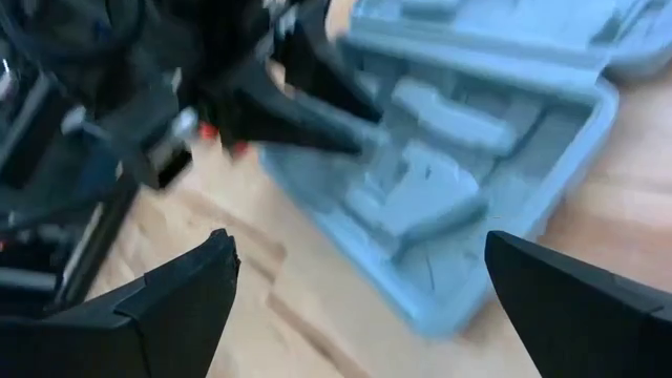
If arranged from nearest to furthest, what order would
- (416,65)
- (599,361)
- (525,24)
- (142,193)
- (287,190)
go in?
(599,361), (525,24), (416,65), (287,190), (142,193)

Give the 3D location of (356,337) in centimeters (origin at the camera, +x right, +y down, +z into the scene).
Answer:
(1.1, 8.1, 18.7)

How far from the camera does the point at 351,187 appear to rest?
214mm

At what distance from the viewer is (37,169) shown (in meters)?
0.79

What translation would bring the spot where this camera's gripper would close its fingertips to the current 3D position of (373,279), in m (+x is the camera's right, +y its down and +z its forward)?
(0.008, 0.025, 0.058)

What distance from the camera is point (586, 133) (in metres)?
0.13

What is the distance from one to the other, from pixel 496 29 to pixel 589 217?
11.2 centimetres

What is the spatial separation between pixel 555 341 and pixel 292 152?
20.9 centimetres

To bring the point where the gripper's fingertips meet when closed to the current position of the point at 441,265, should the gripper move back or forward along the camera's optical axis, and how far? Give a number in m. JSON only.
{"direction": "forward", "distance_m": 0.053}

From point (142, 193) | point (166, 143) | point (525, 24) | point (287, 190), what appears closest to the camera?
point (166, 143)

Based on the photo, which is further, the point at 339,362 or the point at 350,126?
the point at 350,126

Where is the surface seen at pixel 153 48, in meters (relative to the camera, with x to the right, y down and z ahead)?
(-0.098, -0.076, 0.182)

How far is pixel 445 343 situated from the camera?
0.16 m

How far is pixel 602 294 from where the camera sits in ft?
0.22

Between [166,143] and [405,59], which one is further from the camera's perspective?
[405,59]

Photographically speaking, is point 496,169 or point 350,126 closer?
point 496,169

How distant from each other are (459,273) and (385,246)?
39 millimetres

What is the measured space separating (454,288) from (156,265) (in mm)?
355

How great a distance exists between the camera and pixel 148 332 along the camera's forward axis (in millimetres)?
61

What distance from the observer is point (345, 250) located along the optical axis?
0.614ft

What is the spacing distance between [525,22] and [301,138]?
133 millimetres

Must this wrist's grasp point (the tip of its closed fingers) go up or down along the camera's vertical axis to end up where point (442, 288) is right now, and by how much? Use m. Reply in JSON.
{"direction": "down", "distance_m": 0.027}

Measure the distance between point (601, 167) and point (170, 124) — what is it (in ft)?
0.60

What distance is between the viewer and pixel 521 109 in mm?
159

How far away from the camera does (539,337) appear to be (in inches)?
3.26

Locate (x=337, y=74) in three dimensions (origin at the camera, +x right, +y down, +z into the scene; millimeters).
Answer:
(1, -67, 197)

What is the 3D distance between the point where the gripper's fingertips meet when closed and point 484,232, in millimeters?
72
